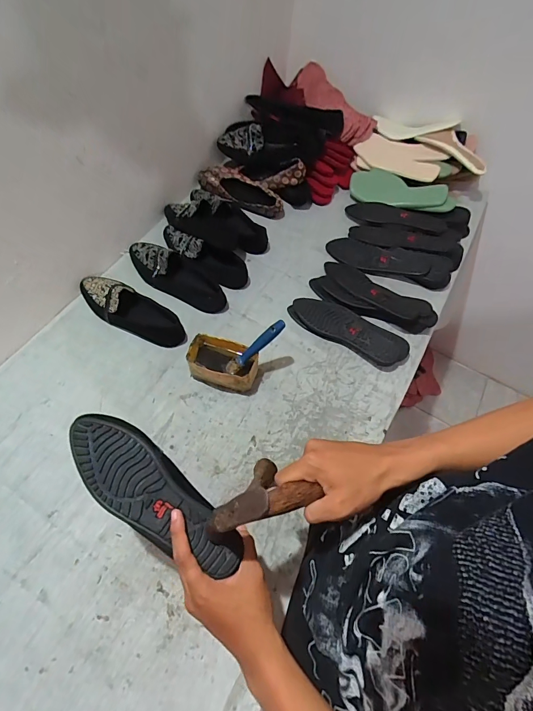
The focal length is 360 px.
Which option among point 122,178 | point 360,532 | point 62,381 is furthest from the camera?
point 122,178

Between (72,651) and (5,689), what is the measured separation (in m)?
0.09

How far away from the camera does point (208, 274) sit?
0.81m

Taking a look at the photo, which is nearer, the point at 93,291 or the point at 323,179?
the point at 93,291

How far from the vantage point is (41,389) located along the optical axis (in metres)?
0.68

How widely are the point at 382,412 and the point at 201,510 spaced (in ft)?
1.32

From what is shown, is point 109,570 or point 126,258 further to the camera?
point 126,258

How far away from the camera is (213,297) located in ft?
2.53

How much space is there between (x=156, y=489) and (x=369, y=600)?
243 millimetres

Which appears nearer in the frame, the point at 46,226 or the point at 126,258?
the point at 46,226

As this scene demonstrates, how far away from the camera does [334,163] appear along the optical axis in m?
0.98

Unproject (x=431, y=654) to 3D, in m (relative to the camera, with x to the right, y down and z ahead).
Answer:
(0.111, 0.201, 0.244)

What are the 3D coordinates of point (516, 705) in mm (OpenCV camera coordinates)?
(121, 170, 176)

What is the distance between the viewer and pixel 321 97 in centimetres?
106.5

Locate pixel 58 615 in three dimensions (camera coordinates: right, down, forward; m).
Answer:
(-0.293, 0.367, 0.511)

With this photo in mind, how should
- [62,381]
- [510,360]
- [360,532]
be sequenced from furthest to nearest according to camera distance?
[510,360] > [62,381] > [360,532]

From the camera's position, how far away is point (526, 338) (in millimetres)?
1472

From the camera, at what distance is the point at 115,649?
49.8cm

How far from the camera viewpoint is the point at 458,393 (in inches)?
63.53

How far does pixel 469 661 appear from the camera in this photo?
0.724 ft

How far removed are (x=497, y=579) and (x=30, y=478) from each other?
656mm

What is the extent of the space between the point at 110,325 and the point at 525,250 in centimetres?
132.3

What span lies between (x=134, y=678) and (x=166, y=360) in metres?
0.48
